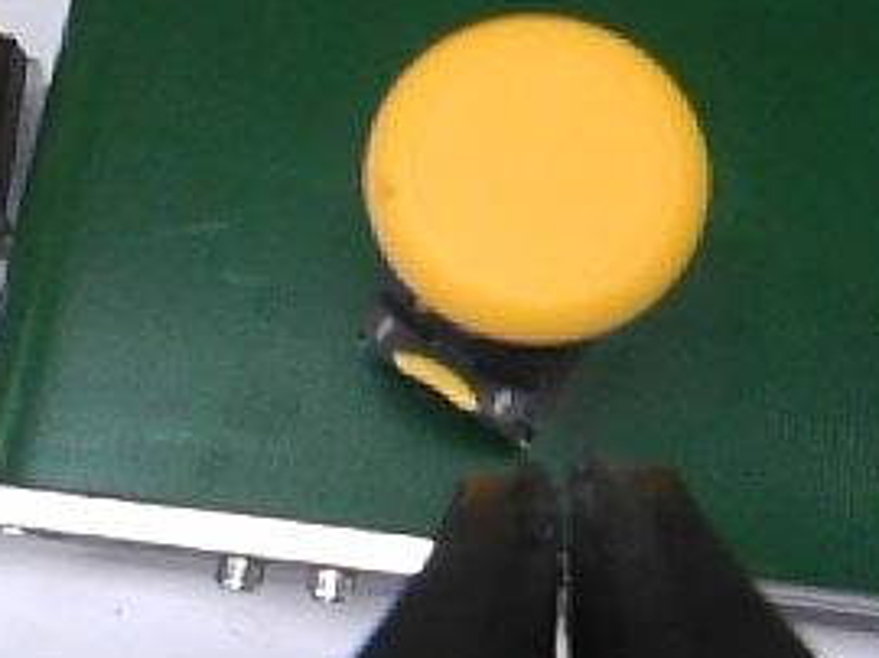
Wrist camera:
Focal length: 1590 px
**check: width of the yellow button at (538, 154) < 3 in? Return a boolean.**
True

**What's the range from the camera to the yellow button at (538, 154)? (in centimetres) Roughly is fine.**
20

